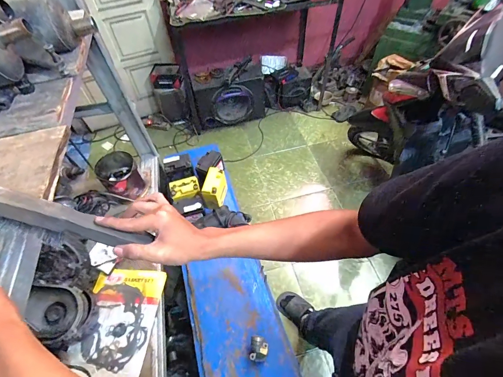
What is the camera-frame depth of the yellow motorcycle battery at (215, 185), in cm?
106.3
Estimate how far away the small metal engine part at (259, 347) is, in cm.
78.3
